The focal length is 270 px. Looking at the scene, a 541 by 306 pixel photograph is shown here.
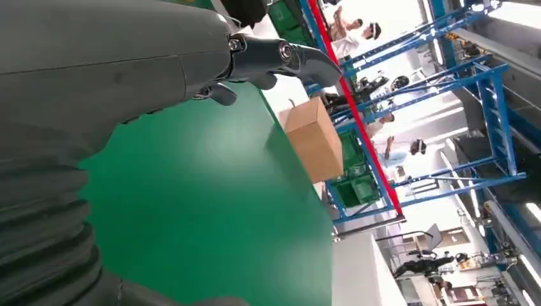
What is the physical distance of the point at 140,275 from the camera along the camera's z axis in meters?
0.292

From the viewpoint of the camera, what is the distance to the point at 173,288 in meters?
0.323

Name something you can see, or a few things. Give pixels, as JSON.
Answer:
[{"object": "box", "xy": [313, 139]}]

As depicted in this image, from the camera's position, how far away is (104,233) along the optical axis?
10.81 inches
